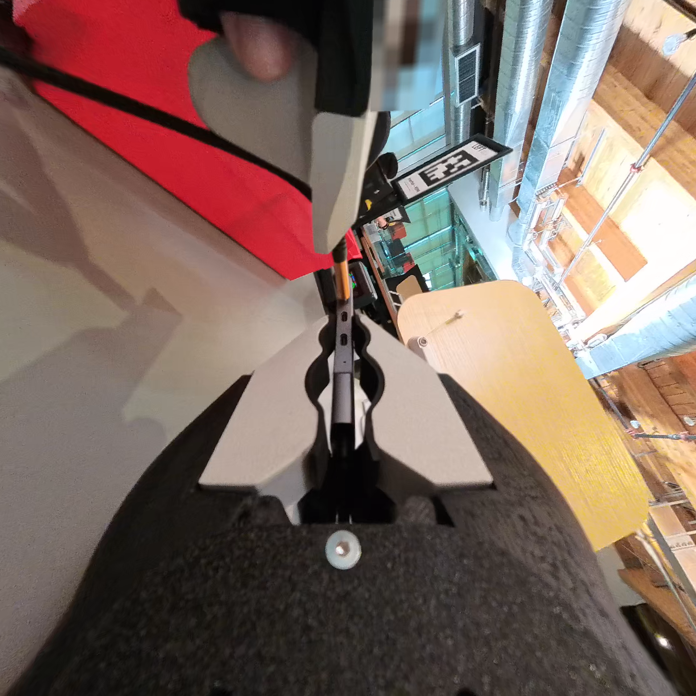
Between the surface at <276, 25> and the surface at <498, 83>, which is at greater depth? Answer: The surface at <498, 83>.
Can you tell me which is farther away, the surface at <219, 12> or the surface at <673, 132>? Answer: The surface at <673, 132>.
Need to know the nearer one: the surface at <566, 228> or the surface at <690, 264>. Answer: The surface at <690, 264>.
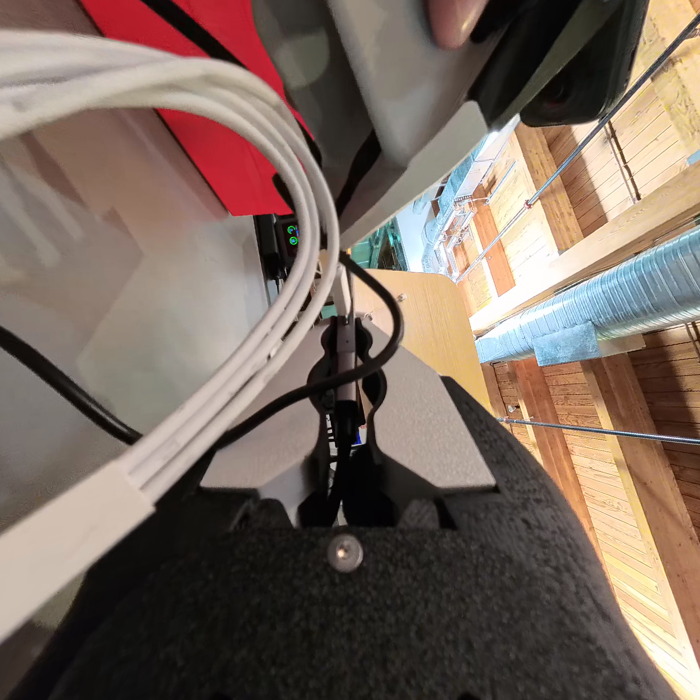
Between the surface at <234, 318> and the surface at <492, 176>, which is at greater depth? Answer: The surface at <492, 176>.
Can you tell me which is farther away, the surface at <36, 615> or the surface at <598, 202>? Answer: The surface at <598, 202>.
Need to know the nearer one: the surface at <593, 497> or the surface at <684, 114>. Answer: The surface at <684, 114>.
